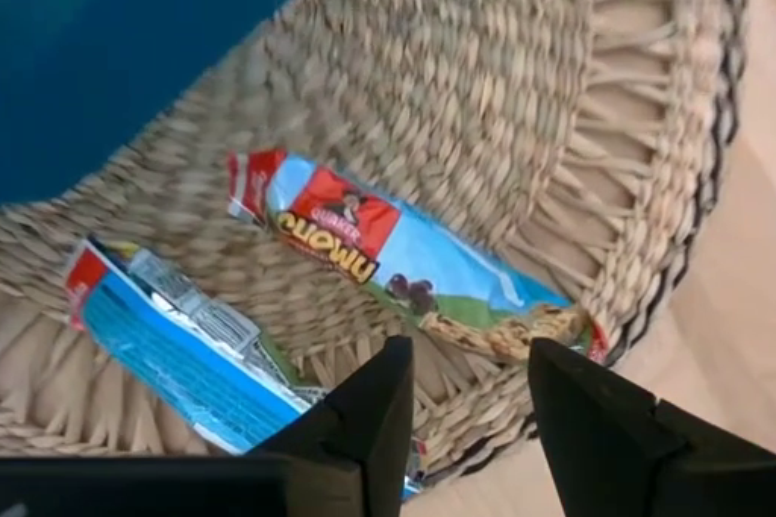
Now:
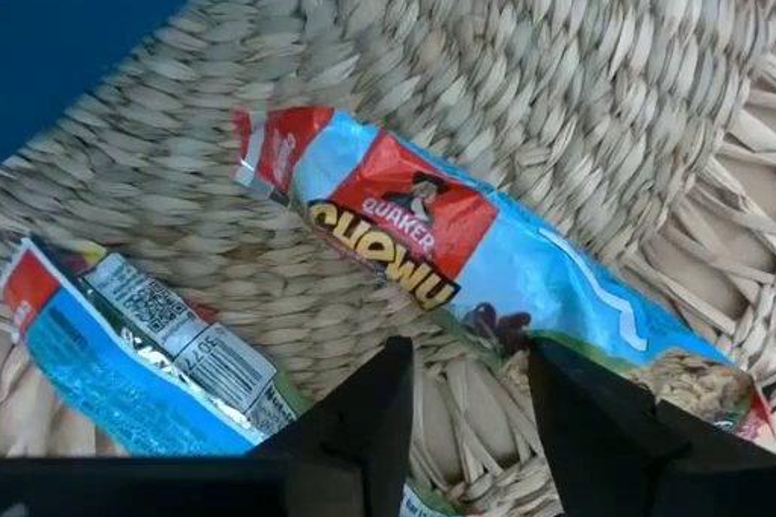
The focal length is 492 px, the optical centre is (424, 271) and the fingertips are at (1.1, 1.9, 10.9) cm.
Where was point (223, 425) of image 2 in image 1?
[226, 362]
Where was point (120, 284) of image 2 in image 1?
[149, 268]
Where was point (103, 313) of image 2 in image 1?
[139, 286]
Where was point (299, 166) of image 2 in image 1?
[268, 190]
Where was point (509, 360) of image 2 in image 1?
[423, 318]
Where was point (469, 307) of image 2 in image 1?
[387, 277]
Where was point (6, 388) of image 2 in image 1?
[53, 366]
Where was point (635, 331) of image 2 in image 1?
[515, 291]
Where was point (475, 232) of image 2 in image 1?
[386, 227]
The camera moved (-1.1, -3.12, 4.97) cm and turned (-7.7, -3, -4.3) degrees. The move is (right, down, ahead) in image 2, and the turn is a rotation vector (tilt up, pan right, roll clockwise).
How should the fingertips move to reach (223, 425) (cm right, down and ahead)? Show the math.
Match in image 1: (226, 362)
Lens distortion: small
With the camera's turn undone = (226, 362) rotated by (7.7, 3, 4.3) degrees = (254, 280)
Parallax in y = 280 − 425 = -145 px
Pixels from centre = 280 − 271 = 9 px
Depth = (focal length × move down − pixels from centre × move ahead) ÷ parallax = (492 × (-3.12) − 9 × 4.97) ÷ (-145) = (-1535.04 − 44.73) ÷ (-145) = -1579.77 ÷ (-145) = 10.9 cm
Right of the camera = (x − centre x) × depth ÷ focal length = (223 − 424) × 10.9 ÷ 492 = -4.5 cm
Down from the camera = (y − centre y) × depth ÷ focal length = (425 − 271) × 10.9 ÷ 492 = 3.4 cm
From the fingertips = (right, down, depth) − fingertips = (-4.5, 3.4, 10.9) − (1.1, 1.9, 10.9) = (-5.6, 1.5, 0.0) cm
Between the fingers? no
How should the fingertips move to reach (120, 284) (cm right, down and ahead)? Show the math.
Match in image 1: (149, 268)
Lens distortion: small
With the camera's turn undone = (149, 268) rotated by (7.7, 3, 4.3) degrees = (182, 183)
Parallax in y = 183 − 284 = -101 px
Pixels from centre = 183 − 271 = -88 px
Depth = (focal length × move down − pixels from centre × move ahead) ÷ parallax = (492 × (-3.12) − (-88) × 4.97) ÷ (-101) = (-1535.04 − (-437.36)) ÷ (-101) = -1097.68 ÷ (-101) = 10.9 cm
Right of the camera = (x − centre x) × depth ÷ focal length = (120 − 424) × 10.9 ÷ 492 = -6.7 cm
Down from the camera = (y − centre y) × depth ÷ focal length = (284 − 271) × 10.9 ÷ 492 = 0.3 cm
From the fingertips = (right, down, depth) − fingertips = (-6.7, 0.3, 10.9) − (1.1, 1.9, 10.9) = (-7.8, -1.6, 0.0) cm
Between the fingers? no
